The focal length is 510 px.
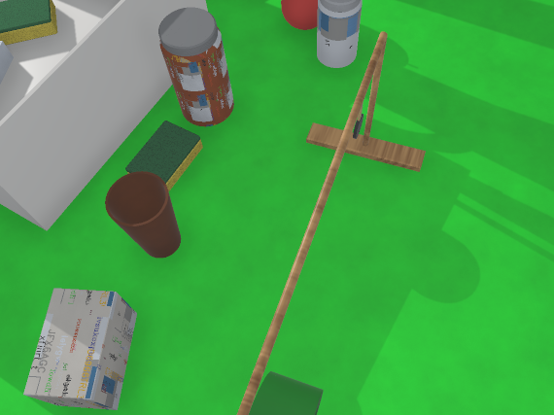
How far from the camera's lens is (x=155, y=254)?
24.79 inches

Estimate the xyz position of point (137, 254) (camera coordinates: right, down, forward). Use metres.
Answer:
(-0.179, 0.060, 0.649)

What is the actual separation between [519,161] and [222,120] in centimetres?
41.3

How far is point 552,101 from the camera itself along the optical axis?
28.84 inches

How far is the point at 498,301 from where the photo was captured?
0.593 meters

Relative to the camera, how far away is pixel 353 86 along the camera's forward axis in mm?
766

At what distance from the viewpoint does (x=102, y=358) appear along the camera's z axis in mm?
512

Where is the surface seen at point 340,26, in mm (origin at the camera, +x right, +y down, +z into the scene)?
(87, -247, 711)

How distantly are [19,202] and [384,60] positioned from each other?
0.549 m

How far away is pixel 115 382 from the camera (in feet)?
1.792

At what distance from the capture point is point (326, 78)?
2.550ft

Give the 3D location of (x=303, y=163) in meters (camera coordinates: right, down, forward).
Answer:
(0.037, -0.060, 0.703)

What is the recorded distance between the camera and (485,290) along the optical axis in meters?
0.600

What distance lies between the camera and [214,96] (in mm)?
691
